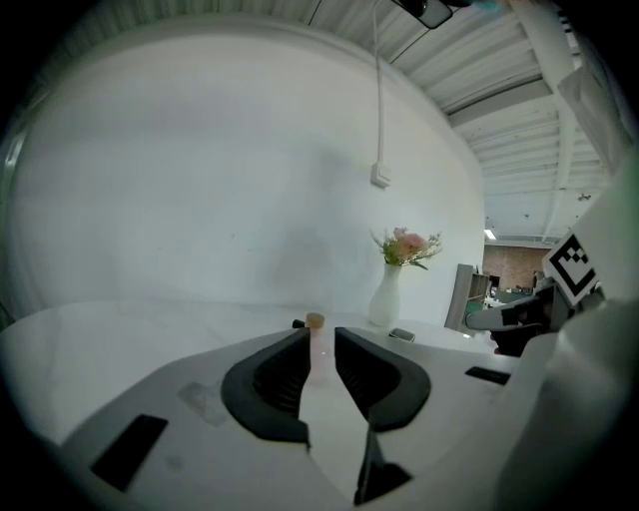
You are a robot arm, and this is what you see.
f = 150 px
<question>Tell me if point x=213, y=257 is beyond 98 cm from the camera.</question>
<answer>No</answer>
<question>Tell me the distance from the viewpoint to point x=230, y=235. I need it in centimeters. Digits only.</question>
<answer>40.8</answer>
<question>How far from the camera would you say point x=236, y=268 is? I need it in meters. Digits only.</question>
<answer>0.421</answer>
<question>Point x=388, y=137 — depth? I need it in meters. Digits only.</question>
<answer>0.606</answer>
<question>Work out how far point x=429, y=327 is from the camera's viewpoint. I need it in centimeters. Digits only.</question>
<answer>44.1</answer>
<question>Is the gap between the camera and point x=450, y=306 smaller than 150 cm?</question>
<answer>Yes</answer>
